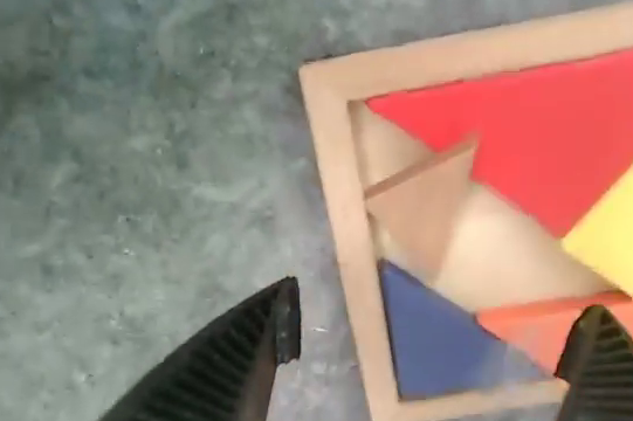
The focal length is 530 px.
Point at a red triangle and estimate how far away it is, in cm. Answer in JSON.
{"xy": [562, 128], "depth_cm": 13.7}
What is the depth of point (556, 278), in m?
0.165
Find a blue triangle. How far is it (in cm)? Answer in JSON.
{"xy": [445, 353], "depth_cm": 16.8}
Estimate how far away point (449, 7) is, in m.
0.135
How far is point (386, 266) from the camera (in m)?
0.157
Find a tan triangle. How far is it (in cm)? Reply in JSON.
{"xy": [417, 201], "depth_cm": 14.5}
